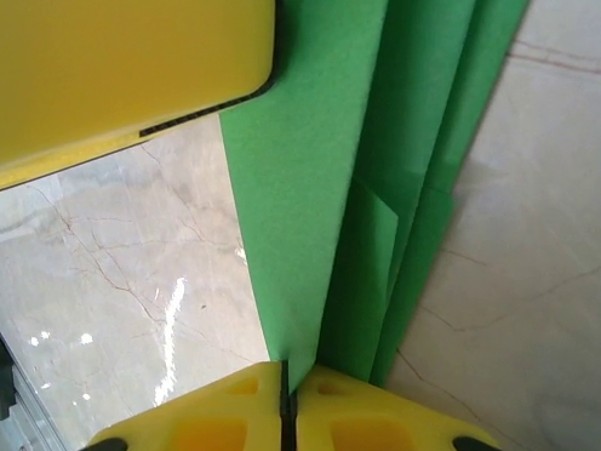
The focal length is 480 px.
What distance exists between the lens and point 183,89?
0.051 metres

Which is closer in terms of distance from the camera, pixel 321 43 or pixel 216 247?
pixel 321 43

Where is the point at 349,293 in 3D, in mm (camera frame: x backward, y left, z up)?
(-78, -8, -11)

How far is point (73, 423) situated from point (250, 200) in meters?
0.210

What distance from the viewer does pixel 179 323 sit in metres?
0.129

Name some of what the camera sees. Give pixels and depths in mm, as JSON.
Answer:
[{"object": "layered green folds", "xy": [408, 121], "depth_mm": 64}]

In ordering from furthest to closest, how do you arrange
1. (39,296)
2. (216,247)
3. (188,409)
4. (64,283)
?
(39,296)
(64,283)
(216,247)
(188,409)

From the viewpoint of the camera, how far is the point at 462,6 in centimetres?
5.6

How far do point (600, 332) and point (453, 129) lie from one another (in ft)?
0.099

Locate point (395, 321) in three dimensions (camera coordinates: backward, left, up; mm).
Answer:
(-77, -15, -15)

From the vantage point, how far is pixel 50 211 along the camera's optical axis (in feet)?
0.569

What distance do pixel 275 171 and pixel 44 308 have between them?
0.603 ft

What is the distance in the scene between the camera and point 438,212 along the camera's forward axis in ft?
0.219

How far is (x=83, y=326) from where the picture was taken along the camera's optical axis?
0.184 m

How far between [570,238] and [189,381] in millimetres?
108

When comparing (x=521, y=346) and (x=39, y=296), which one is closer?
(x=521, y=346)

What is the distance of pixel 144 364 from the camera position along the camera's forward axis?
15.3 centimetres

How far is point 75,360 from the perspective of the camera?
0.203 meters
